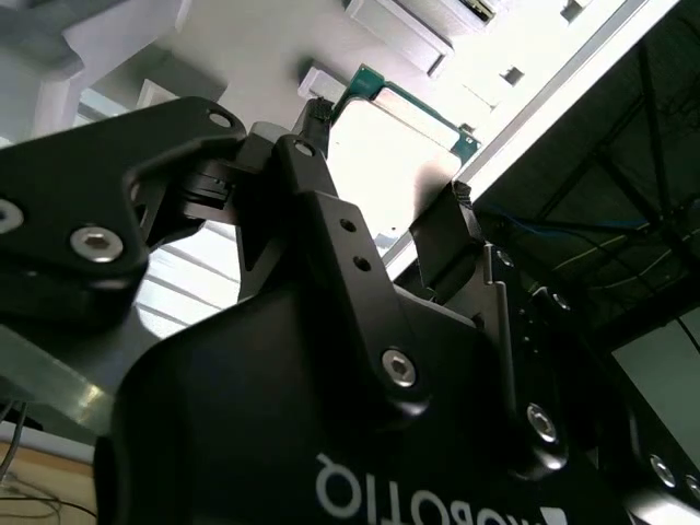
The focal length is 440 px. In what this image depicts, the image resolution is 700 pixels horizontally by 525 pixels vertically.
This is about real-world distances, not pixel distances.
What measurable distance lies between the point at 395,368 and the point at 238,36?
0.220 meters

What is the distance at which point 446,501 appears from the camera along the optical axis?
2.55 inches

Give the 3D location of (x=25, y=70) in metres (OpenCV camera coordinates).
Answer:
(-0.080, -0.048, 0.107)

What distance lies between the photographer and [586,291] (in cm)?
148.3

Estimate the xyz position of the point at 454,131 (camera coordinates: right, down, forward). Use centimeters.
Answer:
(3.7, -4.5, 15.1)

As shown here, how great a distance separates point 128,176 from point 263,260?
1.44 inches

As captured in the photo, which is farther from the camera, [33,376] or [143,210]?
[143,210]

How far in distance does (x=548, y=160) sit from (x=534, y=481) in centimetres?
122.9

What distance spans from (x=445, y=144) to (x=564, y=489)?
4.36 inches

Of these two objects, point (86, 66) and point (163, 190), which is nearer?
point (163, 190)

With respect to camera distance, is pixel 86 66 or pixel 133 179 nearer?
pixel 133 179

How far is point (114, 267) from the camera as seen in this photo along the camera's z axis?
62 millimetres

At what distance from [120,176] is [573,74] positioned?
0.253 meters

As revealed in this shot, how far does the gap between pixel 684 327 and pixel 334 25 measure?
1210 millimetres

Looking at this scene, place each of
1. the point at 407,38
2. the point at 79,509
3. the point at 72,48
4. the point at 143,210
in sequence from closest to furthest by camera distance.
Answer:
the point at 143,210 < the point at 72,48 < the point at 407,38 < the point at 79,509

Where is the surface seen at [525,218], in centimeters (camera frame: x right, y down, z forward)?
(52.2, -12.6, 126.9)

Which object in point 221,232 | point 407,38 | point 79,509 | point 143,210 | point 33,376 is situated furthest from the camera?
point 79,509

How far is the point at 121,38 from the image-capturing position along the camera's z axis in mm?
160

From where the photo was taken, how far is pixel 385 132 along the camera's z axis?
14.5cm

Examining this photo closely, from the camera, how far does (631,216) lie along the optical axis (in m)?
1.257

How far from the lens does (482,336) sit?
100 mm

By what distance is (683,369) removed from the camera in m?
1.053

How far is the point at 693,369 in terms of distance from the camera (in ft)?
3.396
